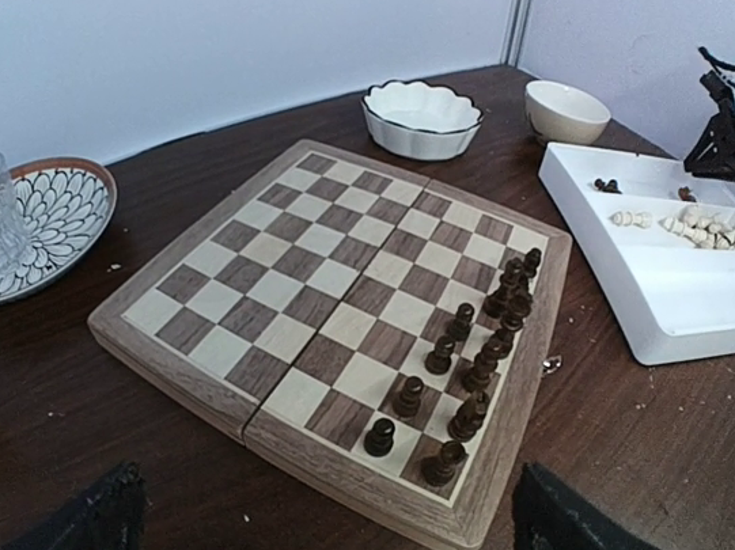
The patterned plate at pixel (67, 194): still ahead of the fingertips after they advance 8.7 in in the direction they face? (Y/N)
Y.

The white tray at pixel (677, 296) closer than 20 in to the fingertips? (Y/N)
Y.

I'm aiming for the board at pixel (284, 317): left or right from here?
Left.

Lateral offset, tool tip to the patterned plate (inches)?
10.6 in to the left.

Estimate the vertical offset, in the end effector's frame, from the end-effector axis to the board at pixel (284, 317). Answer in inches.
2.8 in down.

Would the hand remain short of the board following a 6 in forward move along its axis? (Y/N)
Y.

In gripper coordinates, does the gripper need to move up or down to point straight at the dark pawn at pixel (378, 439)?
Down.

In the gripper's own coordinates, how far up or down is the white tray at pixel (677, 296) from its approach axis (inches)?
3.5 in down.

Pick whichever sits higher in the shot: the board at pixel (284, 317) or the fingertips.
The board at pixel (284, 317).

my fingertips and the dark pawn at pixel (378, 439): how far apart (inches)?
~5.7 in.

